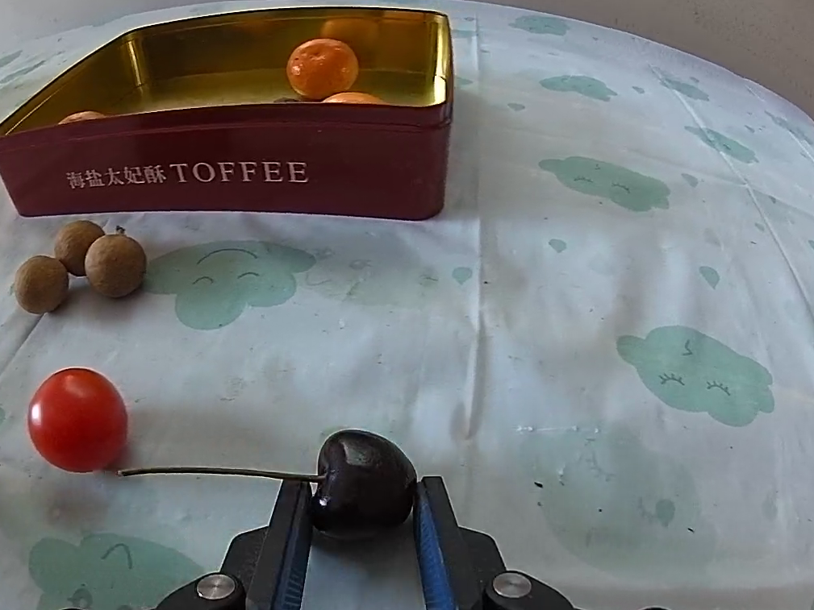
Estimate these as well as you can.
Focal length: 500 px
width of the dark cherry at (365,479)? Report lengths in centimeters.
Around 2.3 centimeters across.

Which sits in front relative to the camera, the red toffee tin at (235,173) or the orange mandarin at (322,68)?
The red toffee tin, I think.

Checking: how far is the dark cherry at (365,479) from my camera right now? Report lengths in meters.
Looks like 0.110 meters.

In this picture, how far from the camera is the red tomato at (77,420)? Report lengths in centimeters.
It's about 11.9 centimeters away.

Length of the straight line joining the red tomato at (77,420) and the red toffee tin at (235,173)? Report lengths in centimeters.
They're about 12.1 centimeters apart.

